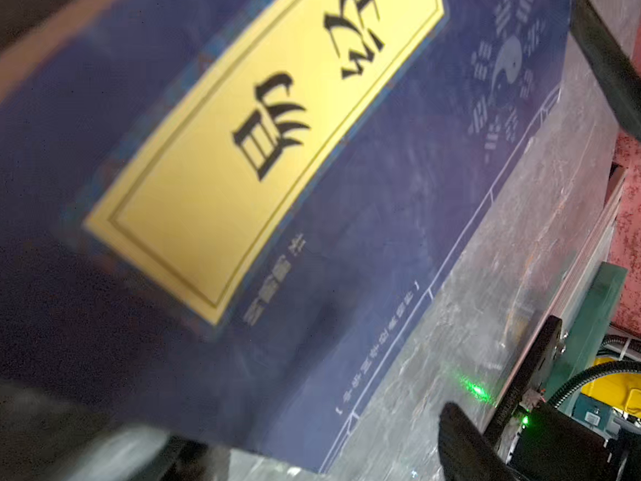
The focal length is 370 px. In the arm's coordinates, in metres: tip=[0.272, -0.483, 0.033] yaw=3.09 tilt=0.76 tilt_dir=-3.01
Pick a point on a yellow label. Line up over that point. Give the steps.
Yellow label: at (198, 200)
Where the gripper would land: (295, 393)
Offset right in the image ≈ -0.023 m
Offset up in the image ≈ 0.059 m
Image right, in the arm's axes = (cos(yaw), sin(yaw)) = (cos(3.09), sin(3.09)) = (-0.999, 0.052)
Image up, in the arm's axes = (-sin(yaw), cos(yaw)) = (-0.052, -0.999)
Move = offset right × image right + offset up × image up = -0.023 × (-0.999, 0.052) + 0.059 × (-0.052, -0.999) = (0.020, -0.060) m
Goal = tip + move = (0.272, -0.483) + (0.020, -0.060) = (0.292, -0.543) m
Length of the move = √(0.020² + (-0.060)²) = 0.063 m
Lined up before moving (within 0.02 m)? 0.063 ≥ 0.02, so no
